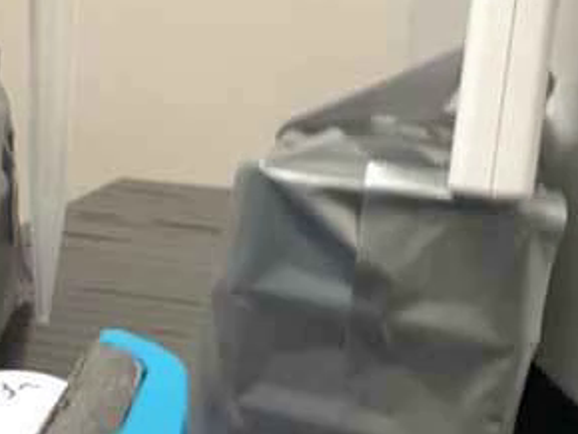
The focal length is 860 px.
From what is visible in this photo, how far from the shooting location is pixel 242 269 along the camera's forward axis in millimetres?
233

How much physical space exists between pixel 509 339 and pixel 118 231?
40.6 cm

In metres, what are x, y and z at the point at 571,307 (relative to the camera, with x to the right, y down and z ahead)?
(0.088, 0.029, 0.274)

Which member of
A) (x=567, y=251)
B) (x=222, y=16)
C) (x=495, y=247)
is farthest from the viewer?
(x=222, y=16)

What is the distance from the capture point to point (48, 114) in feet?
0.790

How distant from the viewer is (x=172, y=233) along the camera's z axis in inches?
23.49

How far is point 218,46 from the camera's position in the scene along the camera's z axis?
0.857m

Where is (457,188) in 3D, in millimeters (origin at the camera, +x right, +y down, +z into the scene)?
(40, -7, 211)

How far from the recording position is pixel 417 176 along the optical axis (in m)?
0.223

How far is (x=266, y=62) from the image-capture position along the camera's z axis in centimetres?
85.2

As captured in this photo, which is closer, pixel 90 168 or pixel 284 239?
pixel 284 239

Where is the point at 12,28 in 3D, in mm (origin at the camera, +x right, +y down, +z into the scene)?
(-279, -189, 889)

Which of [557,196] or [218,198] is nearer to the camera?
[557,196]

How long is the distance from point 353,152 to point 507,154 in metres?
0.042

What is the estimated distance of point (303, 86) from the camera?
85.0 cm

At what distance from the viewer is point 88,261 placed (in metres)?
0.519

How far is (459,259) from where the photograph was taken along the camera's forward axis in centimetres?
22.2

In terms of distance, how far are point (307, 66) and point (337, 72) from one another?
2.9 cm

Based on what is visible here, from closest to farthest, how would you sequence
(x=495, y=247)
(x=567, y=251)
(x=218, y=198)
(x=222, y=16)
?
(x=495, y=247)
(x=567, y=251)
(x=218, y=198)
(x=222, y=16)

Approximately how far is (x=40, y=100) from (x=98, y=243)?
0.328m

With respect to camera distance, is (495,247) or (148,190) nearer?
(495,247)

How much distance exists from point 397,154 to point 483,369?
0.061 meters

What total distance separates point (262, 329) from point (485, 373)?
2.38 inches
